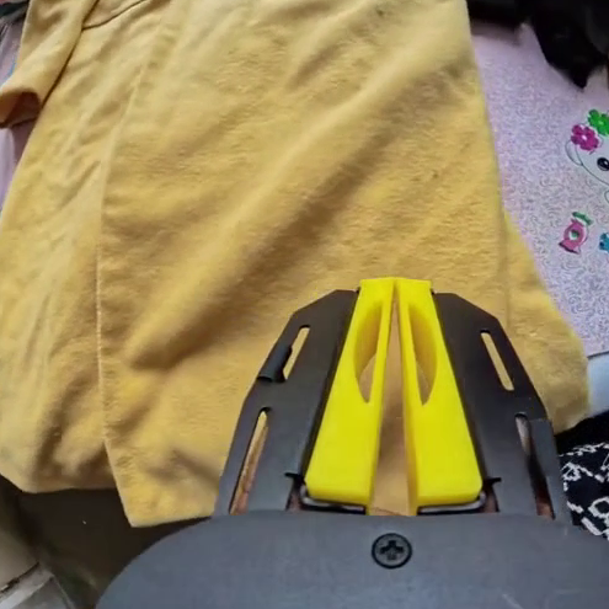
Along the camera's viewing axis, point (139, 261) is 0.248m out.
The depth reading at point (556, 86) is 0.229m.
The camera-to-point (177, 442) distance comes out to 0.242m.
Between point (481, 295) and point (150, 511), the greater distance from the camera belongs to point (150, 511).
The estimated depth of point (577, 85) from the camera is 0.225m.
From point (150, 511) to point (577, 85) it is 0.550m.
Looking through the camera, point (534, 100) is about 0.232m away.
